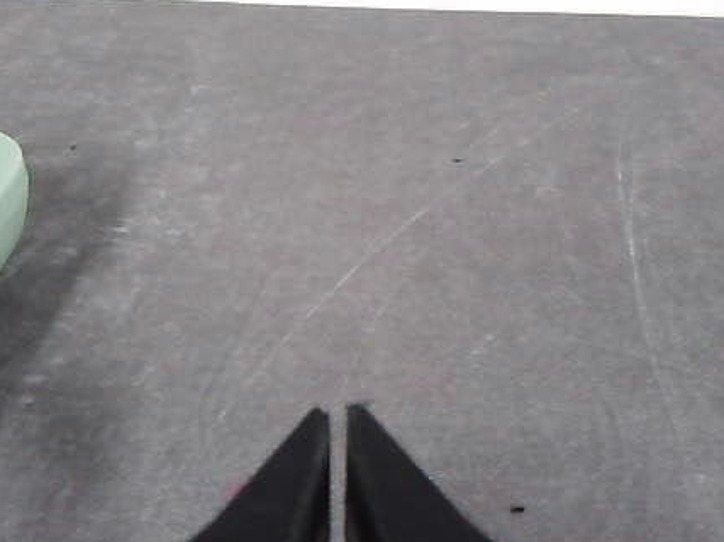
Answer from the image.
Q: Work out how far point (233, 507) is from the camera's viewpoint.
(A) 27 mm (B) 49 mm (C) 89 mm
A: (C) 89 mm
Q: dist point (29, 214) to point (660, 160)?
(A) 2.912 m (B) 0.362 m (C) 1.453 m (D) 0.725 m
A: (B) 0.362 m
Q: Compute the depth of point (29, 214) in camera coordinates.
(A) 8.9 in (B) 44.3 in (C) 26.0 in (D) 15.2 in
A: (D) 15.2 in
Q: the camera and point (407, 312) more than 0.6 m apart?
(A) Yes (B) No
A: (B) No
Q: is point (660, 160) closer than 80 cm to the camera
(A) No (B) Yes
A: (B) Yes
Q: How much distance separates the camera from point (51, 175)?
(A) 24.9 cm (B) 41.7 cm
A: (B) 41.7 cm
